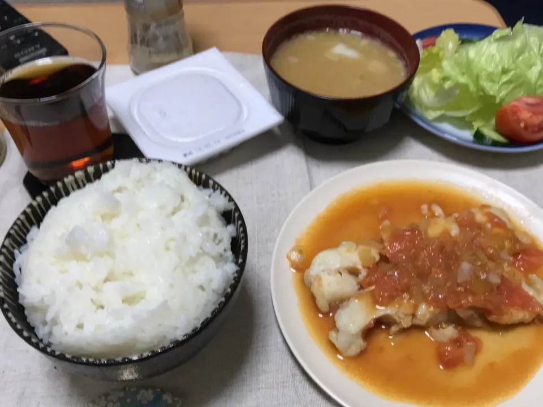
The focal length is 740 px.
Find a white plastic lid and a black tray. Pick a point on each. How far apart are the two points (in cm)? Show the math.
White plastic lid: at (190, 109), depth: about 50.2 cm
Black tray: at (119, 153), depth: about 48.8 cm
Difference in the image plane: about 5.5 cm
Depth difference = 50.2 - 48.8 = 1.4 cm
Total distance = sqrt(difference in the image plane^2 + depth difference^2) = sqrt(5.5^2 + 1.4^2) = 5.7 cm
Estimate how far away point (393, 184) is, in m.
0.479
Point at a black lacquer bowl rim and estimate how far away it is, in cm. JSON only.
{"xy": [325, 11], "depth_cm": 52.2}
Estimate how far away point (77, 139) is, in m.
0.456
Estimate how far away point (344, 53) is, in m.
0.515
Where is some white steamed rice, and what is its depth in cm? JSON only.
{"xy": [127, 263], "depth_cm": 38.0}
